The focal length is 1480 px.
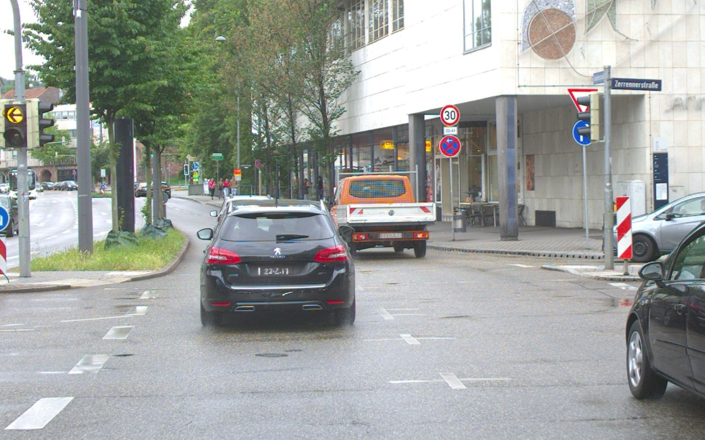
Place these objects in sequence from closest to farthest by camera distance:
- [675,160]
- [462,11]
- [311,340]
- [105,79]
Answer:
[311,340], [105,79], [675,160], [462,11]

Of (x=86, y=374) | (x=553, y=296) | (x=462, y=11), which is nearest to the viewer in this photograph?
(x=86, y=374)

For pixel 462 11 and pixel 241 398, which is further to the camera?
pixel 462 11

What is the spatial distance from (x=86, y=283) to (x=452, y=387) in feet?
44.8

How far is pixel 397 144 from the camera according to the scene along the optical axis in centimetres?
6629

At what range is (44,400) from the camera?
11.6m

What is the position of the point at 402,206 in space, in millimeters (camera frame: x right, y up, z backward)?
(1107, 306, -32513)

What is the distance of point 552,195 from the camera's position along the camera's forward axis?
48003mm

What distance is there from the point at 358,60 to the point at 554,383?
50.7 metres

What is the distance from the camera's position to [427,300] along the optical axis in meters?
20.9

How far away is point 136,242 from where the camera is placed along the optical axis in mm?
32741

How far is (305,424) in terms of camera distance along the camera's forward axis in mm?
10231

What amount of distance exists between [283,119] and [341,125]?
600 inches

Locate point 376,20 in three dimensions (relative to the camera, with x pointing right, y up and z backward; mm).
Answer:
(1006, 8451, -62849)

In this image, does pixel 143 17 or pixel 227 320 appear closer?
pixel 227 320

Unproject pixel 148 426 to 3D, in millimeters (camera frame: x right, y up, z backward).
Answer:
(-1418, -1423, -10275)

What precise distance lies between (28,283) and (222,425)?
15375mm

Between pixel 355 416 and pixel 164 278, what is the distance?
638 inches

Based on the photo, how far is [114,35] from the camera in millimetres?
31664

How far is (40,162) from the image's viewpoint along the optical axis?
1018 inches

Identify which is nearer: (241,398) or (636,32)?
(241,398)

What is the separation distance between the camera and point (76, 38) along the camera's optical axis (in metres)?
31.1

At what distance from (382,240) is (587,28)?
9893mm
